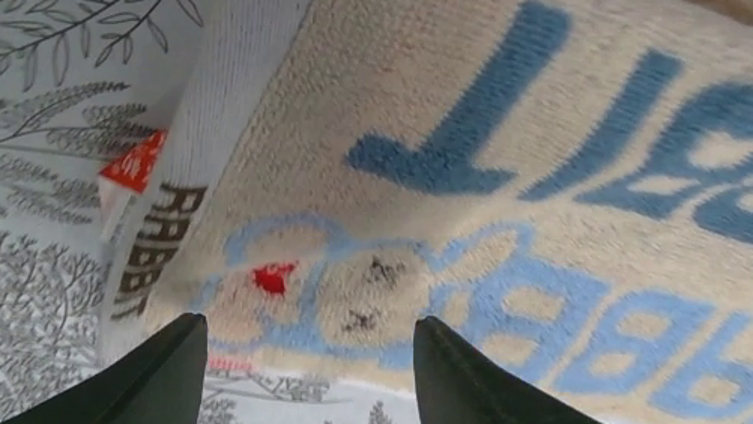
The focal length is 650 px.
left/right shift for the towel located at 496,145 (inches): right 1.4
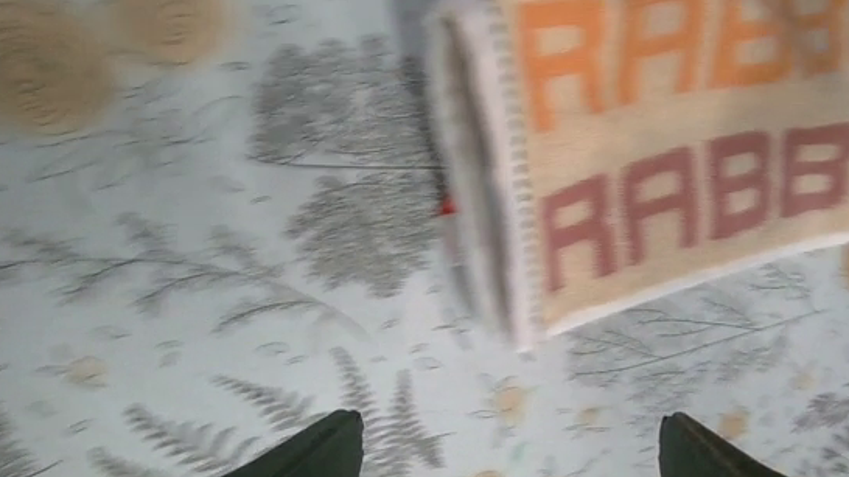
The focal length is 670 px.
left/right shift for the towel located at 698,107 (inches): right 2.8
